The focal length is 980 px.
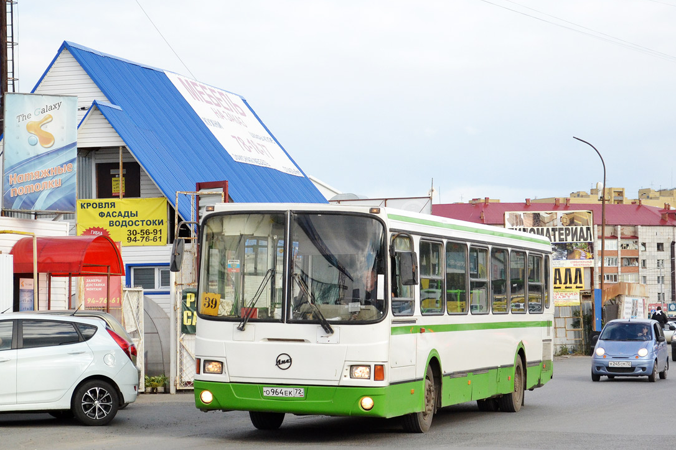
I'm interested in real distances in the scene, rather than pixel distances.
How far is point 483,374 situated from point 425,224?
330 centimetres

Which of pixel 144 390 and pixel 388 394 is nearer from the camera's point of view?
pixel 388 394

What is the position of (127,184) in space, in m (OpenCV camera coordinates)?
(-6.59, -1.28, 30.85)

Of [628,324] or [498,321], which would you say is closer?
[498,321]

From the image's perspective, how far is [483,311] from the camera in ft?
50.1

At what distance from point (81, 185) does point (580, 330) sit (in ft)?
75.7

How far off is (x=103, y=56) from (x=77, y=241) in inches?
530

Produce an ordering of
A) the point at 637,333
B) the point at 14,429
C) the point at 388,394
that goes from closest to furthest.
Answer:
the point at 388,394 < the point at 14,429 < the point at 637,333

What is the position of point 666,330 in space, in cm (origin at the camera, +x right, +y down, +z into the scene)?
(1692, 546, 5060)

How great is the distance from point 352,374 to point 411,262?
1.51 meters

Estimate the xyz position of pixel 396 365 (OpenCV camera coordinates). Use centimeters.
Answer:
(71, 171, 1195)

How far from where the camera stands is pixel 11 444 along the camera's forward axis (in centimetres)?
1238

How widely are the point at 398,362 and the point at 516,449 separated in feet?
5.66

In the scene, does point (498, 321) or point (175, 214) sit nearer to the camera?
point (498, 321)

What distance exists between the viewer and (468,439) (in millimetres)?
12651

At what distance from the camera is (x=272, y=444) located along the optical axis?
12169 mm

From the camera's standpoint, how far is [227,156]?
33.8 meters

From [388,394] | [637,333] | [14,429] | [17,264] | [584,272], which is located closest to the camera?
[388,394]

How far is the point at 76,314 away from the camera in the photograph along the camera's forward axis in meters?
15.4

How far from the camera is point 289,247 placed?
1199 cm

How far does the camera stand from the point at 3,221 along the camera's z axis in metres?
23.3

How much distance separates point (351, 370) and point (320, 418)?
172 inches

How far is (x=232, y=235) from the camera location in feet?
40.4
